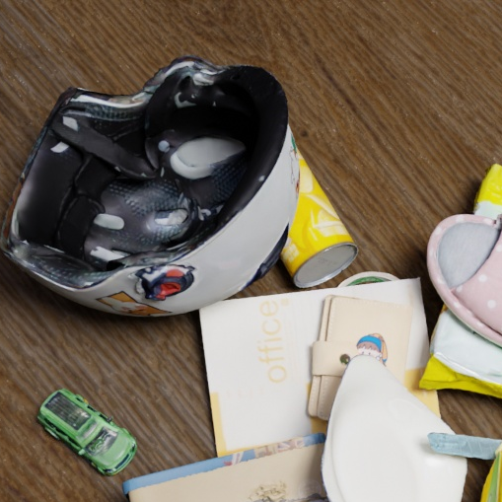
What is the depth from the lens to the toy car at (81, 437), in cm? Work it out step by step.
Opposite edges: (46, 398), (130, 463)
True size across the view ≈ 9.2 cm
Size in the image = √((130 − 46)² + (463 − 398)²) = 106 px
Focal length ≈ 900 px
Distance = focal length × true size / size in the image = 900 × 9.2 / 106 = 78.1 cm
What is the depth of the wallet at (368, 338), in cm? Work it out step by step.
Opposite edges: (326, 297), (326, 420)
True size across the view ≈ 11.0 cm
Size in the image = 420 − 297 = 123 px
Distance = focal length × true size / size in the image = 900 × 11.0 / 123 = 80.5 cm
